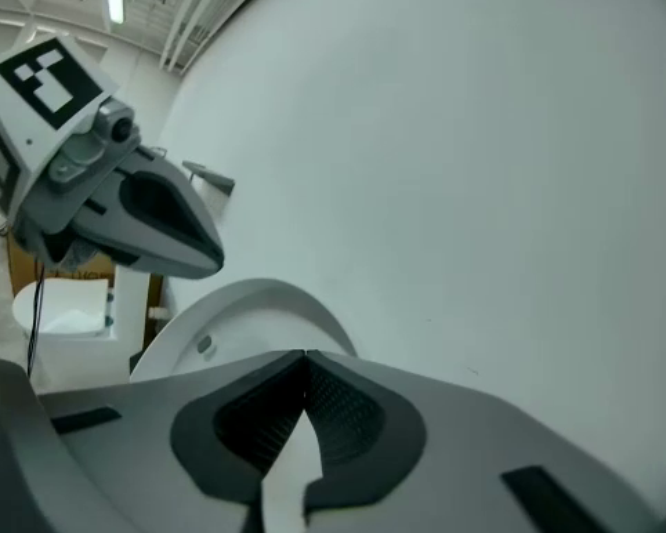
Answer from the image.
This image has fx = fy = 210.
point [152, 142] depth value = 2.545 m
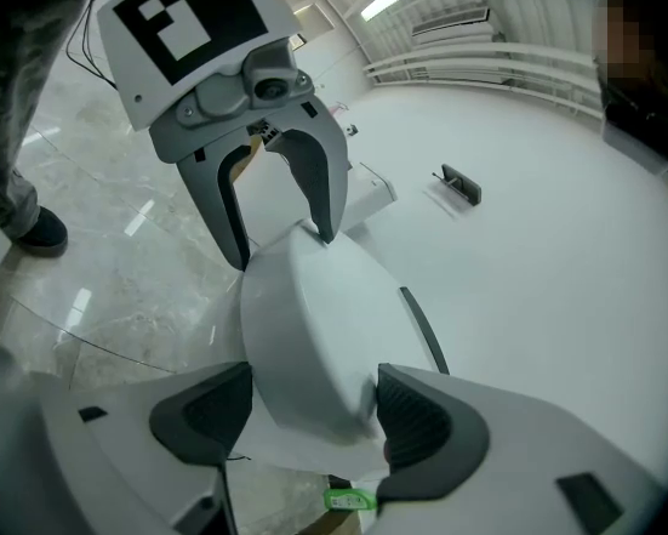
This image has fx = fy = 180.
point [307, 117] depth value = 0.105 m
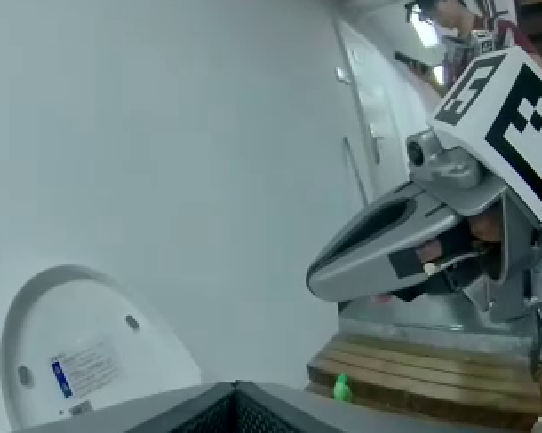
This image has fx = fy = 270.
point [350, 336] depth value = 1.402 m
